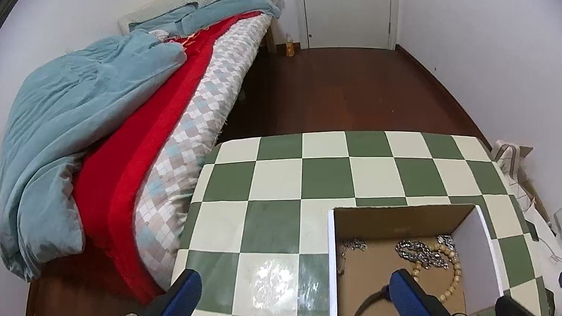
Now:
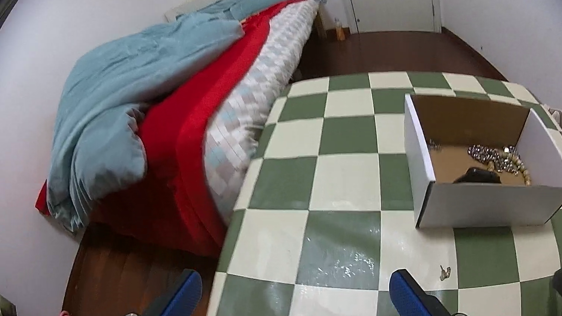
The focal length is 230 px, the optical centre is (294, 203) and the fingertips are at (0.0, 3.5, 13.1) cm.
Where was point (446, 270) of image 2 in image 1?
out of view
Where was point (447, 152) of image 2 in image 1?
[372, 250]
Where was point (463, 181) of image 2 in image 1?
[376, 301]
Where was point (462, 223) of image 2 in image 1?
out of view
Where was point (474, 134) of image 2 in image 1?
[405, 230]
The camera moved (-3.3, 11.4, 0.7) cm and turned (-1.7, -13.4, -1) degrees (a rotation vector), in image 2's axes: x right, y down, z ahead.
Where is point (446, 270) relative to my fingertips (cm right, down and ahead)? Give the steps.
Same point in image 1: out of view, so can't triangulate
Depth by eye ~ 16.6 cm
Right of the camera ~ 13.6 cm
Down from the camera ~ 6.0 cm
From the fingertips = (right, down, depth) - fingertips = (13.6, 6.0, 16.6) - (0.0, 3.5, 13.1) = (13.6, 2.5, 3.5) cm
Would closing now pinch that exact spot? no
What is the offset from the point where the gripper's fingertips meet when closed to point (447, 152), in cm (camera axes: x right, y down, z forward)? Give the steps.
Same point in image 1: (372, 250)
Lens distortion: too large to triangulate
Depth by eye ~ 22.9 cm
Right of the camera ~ 18.5 cm
Down from the camera ~ -6.3 cm
From the fingertips = (right, down, depth) - fingertips = (18.5, -6.3, 22.9) - (0.0, 3.5, 13.1) = (18.5, -9.8, 9.8) cm
Would closing now pinch that exact spot? no
